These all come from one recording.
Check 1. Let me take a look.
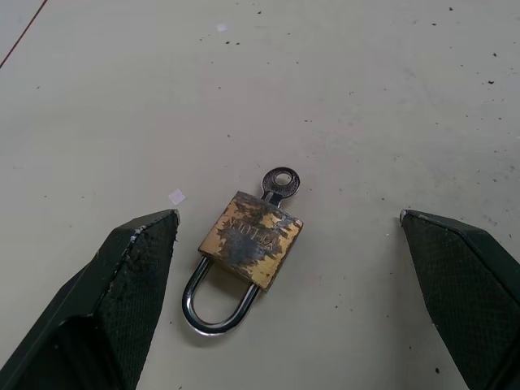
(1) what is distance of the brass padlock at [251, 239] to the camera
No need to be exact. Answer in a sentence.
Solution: I'd estimate 10 cm.
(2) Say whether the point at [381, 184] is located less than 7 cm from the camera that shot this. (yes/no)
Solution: no
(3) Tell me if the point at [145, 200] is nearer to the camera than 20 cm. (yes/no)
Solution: yes
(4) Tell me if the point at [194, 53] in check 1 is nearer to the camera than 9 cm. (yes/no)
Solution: no
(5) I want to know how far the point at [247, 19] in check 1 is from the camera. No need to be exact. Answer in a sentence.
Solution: The camera is 16 cm from the point at [247, 19] in check 1.
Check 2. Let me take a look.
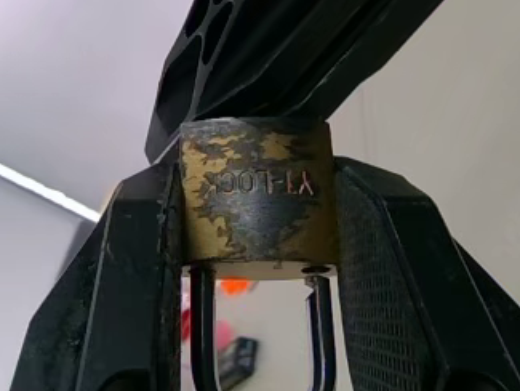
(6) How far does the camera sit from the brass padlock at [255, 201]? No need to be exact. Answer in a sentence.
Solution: The depth is 9 cm.
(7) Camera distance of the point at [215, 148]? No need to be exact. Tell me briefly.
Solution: 10 cm.
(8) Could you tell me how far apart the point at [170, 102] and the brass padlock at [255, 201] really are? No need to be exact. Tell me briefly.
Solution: Just about 4 cm.
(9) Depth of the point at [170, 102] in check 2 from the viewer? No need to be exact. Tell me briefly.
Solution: Somewhere near 13 cm.
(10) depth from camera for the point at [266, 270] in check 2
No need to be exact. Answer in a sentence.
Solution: It's roughly 10 cm from the lens.
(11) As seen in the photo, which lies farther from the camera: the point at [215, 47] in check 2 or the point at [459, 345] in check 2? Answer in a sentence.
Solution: The more distant is the point at [215, 47] in check 2.
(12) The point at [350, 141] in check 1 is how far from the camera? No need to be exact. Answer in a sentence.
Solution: That's 12 cm.
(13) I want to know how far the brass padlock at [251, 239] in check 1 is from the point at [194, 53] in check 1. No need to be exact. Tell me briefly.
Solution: About 10 cm.
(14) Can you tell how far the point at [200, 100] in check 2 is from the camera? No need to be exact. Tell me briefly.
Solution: Depth: 10 cm.
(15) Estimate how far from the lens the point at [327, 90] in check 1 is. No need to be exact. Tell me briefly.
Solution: Around 13 cm.
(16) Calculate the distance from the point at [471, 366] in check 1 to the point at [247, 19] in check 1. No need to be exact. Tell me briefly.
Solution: roughly 16 cm
